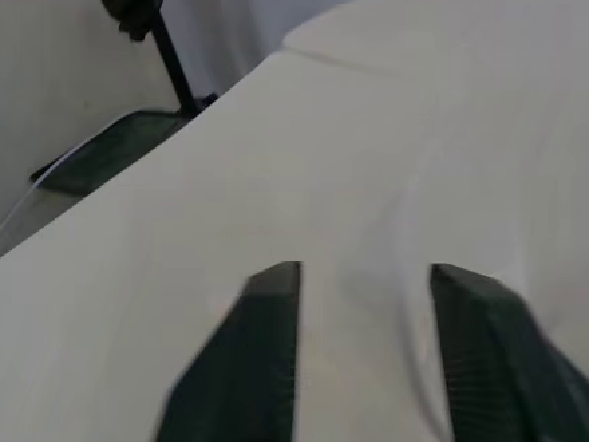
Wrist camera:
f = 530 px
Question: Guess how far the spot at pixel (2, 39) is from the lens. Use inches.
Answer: Looks like 33.2 in.

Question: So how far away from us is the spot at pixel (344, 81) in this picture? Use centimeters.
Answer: About 25.8 cm.

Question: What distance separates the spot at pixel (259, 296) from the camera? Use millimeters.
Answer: Around 79 mm.

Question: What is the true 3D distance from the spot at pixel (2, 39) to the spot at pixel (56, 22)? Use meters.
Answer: It's about 0.084 m.

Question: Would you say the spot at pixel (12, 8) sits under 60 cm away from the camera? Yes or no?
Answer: No.

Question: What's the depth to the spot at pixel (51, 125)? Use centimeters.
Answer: The depth is 88.6 cm.

